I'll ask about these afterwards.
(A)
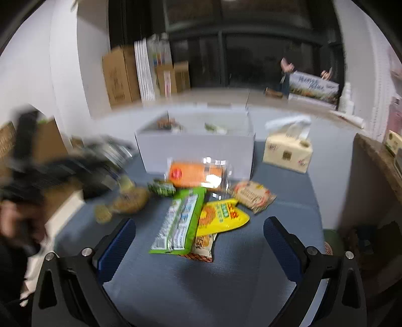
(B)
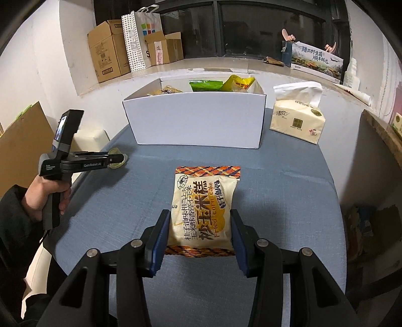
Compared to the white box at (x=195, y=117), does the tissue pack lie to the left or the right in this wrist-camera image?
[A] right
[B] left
[A]
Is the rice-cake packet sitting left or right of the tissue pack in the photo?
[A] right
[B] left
[B]
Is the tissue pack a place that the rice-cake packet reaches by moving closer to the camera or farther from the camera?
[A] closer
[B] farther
[B]
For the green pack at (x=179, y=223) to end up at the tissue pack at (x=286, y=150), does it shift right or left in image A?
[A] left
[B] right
[B]
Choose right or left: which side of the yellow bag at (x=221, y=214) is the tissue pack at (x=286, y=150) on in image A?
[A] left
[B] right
[B]
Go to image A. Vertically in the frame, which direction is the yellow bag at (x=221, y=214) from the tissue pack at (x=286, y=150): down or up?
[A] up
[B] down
[B]
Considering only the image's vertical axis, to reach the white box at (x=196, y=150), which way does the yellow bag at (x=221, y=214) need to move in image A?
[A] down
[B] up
[B]
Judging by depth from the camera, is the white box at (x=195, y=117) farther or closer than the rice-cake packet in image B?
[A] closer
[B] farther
[B]
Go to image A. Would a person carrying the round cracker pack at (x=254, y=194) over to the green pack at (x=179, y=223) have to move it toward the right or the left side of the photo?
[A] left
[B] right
[A]
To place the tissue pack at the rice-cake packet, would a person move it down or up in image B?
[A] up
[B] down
[B]
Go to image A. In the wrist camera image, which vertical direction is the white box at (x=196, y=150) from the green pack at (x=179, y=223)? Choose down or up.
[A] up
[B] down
[A]
